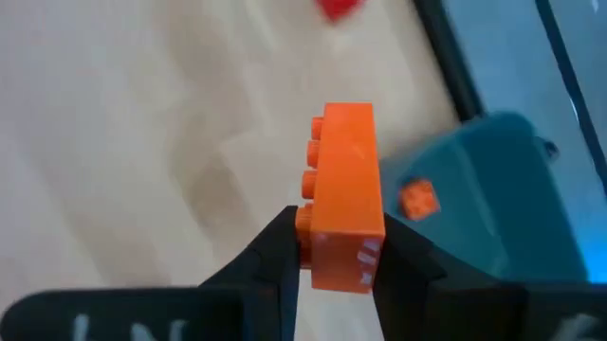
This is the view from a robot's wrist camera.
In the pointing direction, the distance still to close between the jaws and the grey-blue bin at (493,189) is 0.207 metres.
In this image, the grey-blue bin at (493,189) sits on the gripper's right.
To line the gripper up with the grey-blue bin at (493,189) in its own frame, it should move 0.197 metres to the right and 0.081 metres down.
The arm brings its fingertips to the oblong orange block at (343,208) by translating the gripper 0.001 metres to the right, 0.018 metres up and 0.024 metres back.
